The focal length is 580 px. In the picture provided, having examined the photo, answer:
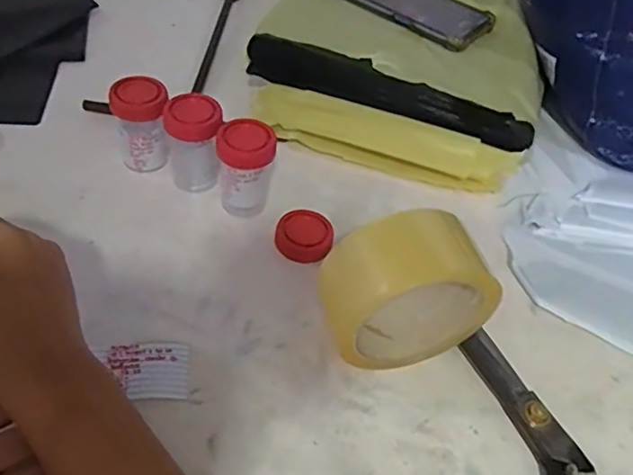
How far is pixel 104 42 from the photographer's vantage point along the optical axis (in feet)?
1.972

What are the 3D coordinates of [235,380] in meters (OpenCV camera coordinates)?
(-0.051, 0.089, 0.359)

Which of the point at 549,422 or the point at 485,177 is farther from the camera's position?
the point at 485,177

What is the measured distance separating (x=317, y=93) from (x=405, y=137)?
88 mm

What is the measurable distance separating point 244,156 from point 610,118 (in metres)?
0.329

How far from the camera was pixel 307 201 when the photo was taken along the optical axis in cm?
48.3

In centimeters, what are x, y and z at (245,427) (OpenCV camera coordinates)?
(-4.2, 11.1, 33.6)

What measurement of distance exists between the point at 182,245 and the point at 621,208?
371mm

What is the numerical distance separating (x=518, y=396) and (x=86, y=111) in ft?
1.374

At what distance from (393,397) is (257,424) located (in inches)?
3.46

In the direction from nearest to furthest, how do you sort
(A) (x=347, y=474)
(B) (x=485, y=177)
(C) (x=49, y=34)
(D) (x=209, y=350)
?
1. (A) (x=347, y=474)
2. (D) (x=209, y=350)
3. (B) (x=485, y=177)
4. (C) (x=49, y=34)

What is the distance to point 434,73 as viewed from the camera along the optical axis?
51.1 cm

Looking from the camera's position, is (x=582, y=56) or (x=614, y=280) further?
(x=582, y=56)

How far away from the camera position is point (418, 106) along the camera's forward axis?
0.486 m

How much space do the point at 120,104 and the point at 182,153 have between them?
0.060 metres

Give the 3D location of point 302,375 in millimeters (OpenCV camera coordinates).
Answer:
(-9, 88, 367)

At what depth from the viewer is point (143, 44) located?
2.058 ft

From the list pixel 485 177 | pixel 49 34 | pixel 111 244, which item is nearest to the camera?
pixel 111 244

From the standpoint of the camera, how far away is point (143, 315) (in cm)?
37.8

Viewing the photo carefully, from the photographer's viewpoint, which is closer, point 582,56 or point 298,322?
point 298,322

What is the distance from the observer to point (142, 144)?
450 millimetres

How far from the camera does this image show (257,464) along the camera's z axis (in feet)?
1.064

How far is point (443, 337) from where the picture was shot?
370 millimetres
